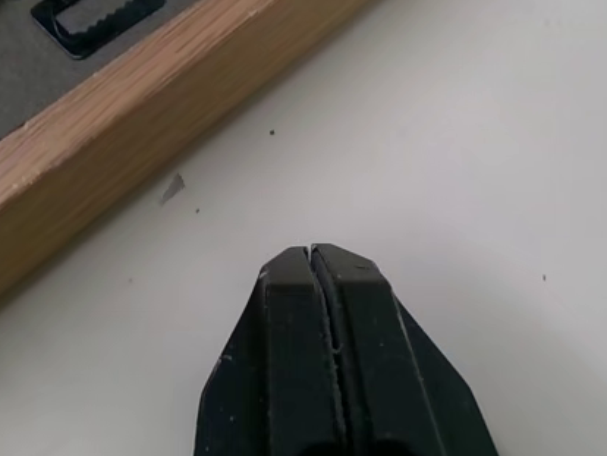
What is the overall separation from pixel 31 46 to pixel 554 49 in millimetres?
114

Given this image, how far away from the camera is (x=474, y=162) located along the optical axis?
0.398 feet

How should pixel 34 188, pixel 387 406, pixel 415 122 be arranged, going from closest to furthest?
1. pixel 387 406
2. pixel 34 188
3. pixel 415 122

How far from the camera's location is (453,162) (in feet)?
0.40

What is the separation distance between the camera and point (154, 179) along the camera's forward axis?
4.61 inches

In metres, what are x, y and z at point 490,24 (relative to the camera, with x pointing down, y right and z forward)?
(-0.047, 0.043, 0.136)

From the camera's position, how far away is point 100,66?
0.361 ft

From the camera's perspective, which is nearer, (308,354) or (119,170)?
(308,354)

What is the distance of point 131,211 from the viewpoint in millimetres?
113

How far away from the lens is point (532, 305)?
0.354 ft

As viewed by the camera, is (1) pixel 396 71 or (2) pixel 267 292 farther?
(1) pixel 396 71

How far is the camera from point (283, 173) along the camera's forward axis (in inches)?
4.52

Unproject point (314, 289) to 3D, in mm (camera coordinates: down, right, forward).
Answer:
(8, 1, 75)

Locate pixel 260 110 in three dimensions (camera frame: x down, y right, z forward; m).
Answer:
(-0.026, -0.010, 0.127)

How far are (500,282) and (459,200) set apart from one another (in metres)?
0.02

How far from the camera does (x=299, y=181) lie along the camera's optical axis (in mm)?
114

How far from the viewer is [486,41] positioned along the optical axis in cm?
13.4

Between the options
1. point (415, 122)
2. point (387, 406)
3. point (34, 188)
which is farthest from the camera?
point (415, 122)

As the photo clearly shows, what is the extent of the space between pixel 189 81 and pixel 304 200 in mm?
31

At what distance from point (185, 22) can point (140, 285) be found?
0.06 meters

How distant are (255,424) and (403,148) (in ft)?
0.25
